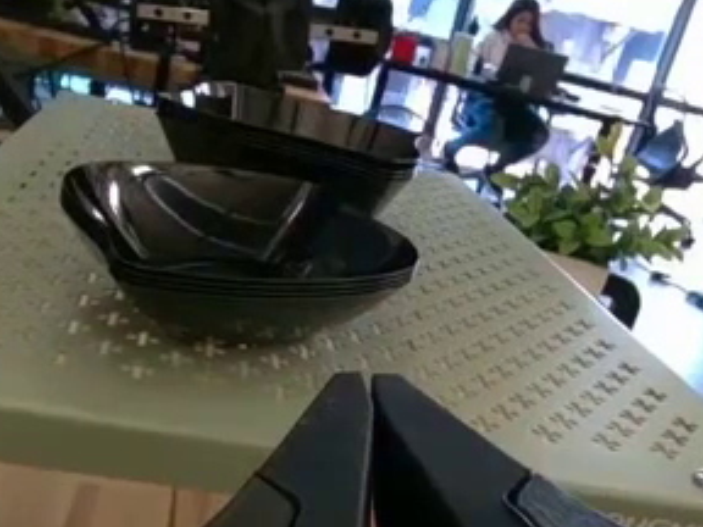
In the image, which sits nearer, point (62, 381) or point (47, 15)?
point (62, 381)

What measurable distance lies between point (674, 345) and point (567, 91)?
2.055 m

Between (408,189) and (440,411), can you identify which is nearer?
(440,411)

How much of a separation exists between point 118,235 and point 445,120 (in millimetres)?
4700

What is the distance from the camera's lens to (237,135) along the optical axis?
26.1cm

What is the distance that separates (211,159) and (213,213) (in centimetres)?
5.8

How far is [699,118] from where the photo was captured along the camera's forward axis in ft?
16.881

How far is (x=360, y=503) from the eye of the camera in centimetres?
7.0

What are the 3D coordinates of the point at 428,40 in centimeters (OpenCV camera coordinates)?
(43.7, -129.3, 469.1)

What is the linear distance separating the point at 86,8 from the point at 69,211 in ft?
5.850

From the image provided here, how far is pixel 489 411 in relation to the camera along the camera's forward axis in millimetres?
191

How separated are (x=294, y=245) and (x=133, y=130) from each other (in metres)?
0.188

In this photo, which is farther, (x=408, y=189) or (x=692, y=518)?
(x=408, y=189)

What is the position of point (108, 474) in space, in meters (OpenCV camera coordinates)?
(-0.046, 0.040, 0.149)

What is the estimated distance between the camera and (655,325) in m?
3.826

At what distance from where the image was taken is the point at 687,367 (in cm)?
340.7

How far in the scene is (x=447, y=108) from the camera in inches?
186.60

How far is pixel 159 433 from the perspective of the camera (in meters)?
0.148

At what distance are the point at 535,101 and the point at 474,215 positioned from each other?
4.347 meters

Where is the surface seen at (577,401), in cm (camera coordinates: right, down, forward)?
(5.9, 3.6, 21.1)

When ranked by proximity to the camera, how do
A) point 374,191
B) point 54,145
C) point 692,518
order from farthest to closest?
point 54,145
point 374,191
point 692,518

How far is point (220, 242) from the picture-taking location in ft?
0.678

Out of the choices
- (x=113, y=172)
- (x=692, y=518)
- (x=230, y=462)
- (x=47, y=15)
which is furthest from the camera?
(x=47, y=15)
